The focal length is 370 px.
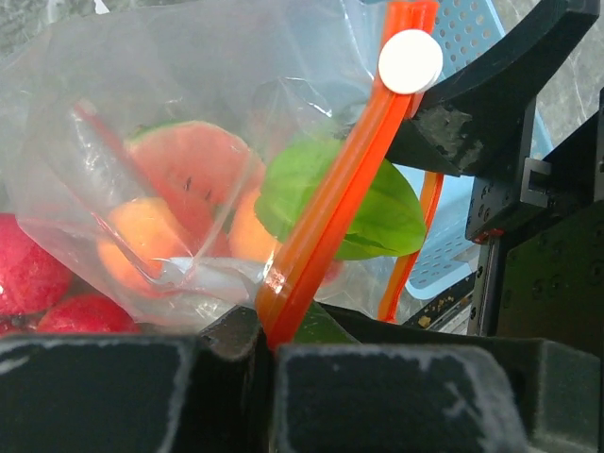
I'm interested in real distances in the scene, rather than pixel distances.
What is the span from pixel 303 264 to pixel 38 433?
65mm

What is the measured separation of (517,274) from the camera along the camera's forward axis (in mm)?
132

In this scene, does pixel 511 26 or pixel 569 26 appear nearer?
pixel 569 26

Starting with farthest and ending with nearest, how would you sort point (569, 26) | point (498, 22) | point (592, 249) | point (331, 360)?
point (498, 22) > point (569, 26) > point (592, 249) > point (331, 360)

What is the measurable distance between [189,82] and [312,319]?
0.31 metres

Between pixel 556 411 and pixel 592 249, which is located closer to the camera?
pixel 556 411

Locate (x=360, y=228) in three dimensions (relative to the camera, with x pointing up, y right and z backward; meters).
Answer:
(0.000, 0.030, -0.187)

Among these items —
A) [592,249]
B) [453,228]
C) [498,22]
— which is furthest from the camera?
[453,228]

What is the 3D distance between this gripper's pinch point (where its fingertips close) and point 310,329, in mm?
65

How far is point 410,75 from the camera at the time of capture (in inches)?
3.84

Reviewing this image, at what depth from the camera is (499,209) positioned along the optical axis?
0.15m

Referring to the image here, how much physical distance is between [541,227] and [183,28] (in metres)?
0.34

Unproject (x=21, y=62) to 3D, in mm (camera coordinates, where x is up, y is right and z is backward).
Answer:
(140, -236, -308)

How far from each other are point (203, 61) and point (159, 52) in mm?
40

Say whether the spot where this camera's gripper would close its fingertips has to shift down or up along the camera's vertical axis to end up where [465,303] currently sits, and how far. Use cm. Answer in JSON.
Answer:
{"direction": "down", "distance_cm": 6.8}

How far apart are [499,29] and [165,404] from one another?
0.43 m

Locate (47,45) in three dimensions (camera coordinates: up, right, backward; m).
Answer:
(0.158, -0.218, -0.314)

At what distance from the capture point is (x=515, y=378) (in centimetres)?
8.0

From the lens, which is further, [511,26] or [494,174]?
[511,26]

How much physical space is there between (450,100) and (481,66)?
16 mm

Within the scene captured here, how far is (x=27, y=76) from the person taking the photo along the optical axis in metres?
0.31

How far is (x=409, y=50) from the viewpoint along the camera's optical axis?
9.8 cm

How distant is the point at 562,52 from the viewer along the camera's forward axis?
124 mm

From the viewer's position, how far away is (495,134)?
163 millimetres

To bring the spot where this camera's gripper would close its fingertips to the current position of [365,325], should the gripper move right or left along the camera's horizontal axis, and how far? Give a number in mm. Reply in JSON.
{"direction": "right", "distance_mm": 21}

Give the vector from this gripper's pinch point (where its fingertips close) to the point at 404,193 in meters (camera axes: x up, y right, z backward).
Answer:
(0.037, 0.052, -0.042)

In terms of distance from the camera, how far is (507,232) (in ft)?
0.54
